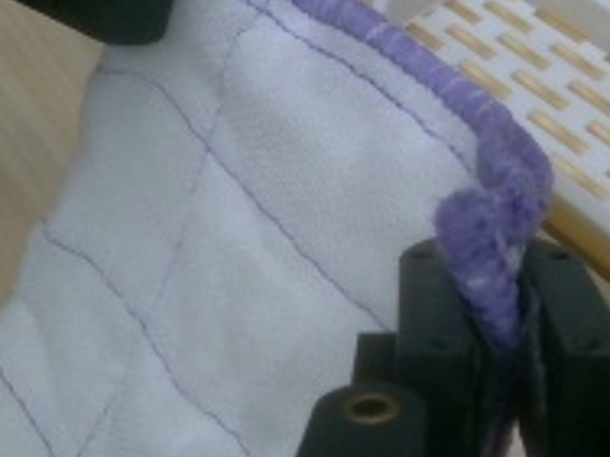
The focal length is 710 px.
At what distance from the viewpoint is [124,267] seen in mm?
151

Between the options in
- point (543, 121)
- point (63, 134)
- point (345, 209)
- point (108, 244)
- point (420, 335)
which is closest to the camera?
point (420, 335)

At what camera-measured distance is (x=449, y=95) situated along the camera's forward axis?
0.106 metres

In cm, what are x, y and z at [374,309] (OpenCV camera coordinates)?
(1.1, 1.2, 10.4)

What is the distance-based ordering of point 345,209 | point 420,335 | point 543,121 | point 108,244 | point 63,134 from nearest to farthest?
point 420,335 < point 345,209 < point 108,244 < point 543,121 < point 63,134

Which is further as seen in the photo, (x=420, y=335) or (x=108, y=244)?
(x=108, y=244)

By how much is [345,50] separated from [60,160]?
0.165 meters

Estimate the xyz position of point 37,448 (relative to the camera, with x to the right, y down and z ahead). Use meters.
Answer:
(-0.060, 0.051, 0.171)

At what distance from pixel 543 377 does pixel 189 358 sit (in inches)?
3.11

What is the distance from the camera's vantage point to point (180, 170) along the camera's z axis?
0.139 meters

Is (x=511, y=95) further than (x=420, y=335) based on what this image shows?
Yes

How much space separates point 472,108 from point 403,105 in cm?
1.1

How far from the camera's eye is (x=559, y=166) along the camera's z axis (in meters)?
0.199

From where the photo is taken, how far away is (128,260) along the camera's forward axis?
15.0cm

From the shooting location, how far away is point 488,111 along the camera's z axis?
10.2 centimetres

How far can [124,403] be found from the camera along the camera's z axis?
6.01 inches

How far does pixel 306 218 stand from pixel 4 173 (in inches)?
6.93

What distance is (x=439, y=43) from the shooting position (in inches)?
9.25

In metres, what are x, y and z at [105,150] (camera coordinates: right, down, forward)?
(-0.040, -0.016, 0.153)

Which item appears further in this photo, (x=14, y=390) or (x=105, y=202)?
(x=14, y=390)

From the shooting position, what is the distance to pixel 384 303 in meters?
0.103
